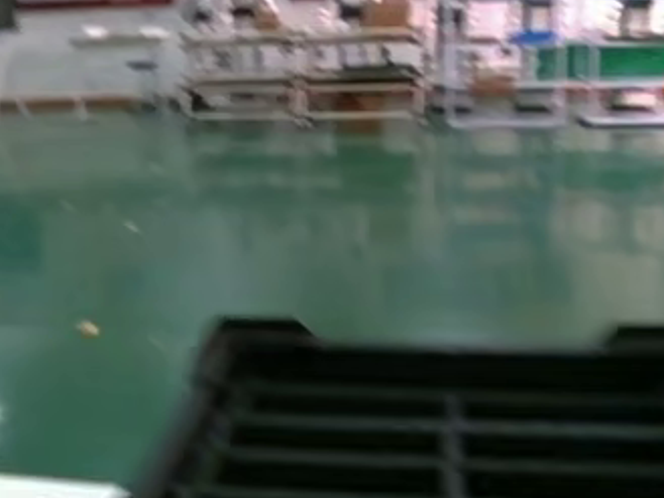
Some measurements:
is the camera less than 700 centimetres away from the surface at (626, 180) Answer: Yes
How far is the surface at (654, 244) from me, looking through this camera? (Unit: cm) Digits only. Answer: 357.9
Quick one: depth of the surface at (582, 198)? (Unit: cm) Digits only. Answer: 430.1
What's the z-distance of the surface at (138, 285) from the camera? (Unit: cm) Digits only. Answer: 323.1
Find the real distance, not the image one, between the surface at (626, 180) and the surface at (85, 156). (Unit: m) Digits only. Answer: 3.656
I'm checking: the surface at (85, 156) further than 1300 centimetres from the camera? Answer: No
